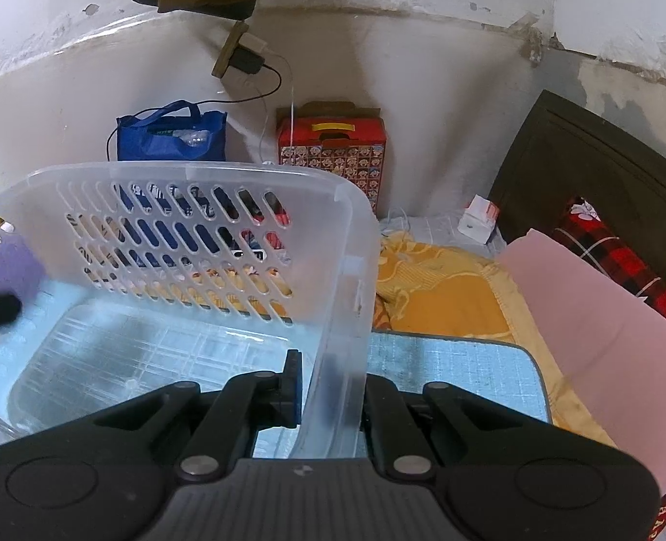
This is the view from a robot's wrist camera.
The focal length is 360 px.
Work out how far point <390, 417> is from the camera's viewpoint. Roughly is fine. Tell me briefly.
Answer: In this image, the depth of point <390, 417> is roughly 3in.
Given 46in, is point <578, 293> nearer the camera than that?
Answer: yes
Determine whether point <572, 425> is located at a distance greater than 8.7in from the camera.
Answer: yes
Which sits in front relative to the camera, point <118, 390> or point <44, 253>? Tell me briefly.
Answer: Looking at point <118, 390> and point <44, 253>, the camera sits closer to point <118, 390>.
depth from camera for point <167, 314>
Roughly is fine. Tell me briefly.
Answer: The distance between the lens and point <167, 314> is 10in.
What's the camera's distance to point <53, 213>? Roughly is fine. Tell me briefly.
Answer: Seen from the camera, point <53, 213> lies at a depth of 8in.
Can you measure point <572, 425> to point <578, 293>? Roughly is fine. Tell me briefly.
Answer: As the crow flies, point <572, 425> to point <578, 293> is 10in.
